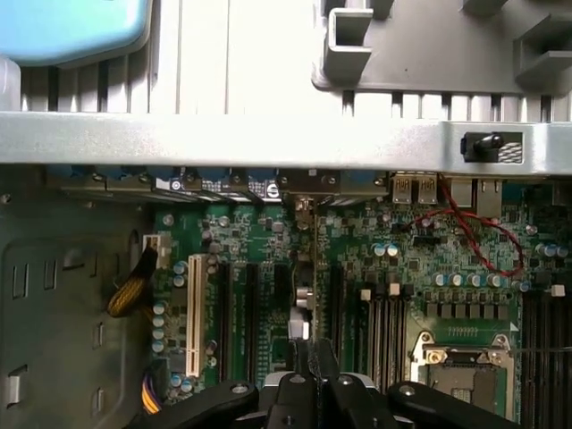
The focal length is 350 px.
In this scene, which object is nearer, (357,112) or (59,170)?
(59,170)

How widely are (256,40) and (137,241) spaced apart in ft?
0.599

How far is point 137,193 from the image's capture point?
0.167 m

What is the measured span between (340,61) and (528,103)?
0.159 m

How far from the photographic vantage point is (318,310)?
0.261 meters

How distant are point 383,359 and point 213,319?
130mm

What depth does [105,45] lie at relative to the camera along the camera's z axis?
24.8 centimetres

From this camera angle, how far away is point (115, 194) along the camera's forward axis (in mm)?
169

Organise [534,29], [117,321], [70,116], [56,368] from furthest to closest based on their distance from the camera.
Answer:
[534,29]
[117,321]
[56,368]
[70,116]

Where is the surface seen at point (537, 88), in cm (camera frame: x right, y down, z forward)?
(20.0, -10.4, 27.5)

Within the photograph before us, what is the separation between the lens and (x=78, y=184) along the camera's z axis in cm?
15.3

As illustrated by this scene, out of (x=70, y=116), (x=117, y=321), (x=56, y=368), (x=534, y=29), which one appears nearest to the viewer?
(x=70, y=116)

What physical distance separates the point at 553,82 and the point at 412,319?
0.218 metres

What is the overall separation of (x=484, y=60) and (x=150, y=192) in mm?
272

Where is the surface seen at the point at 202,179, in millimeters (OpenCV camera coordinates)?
(-36, -17, 155)

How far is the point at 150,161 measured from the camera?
0.112 m

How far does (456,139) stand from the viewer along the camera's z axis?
11.1 centimetres

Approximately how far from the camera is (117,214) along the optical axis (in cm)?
22.3

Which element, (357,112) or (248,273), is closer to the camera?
(248,273)

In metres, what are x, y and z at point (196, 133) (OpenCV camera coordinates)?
(-0.028, -0.027, 0.111)

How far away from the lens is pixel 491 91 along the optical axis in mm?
275

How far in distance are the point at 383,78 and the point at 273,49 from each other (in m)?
0.091

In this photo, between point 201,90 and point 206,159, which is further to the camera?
point 201,90
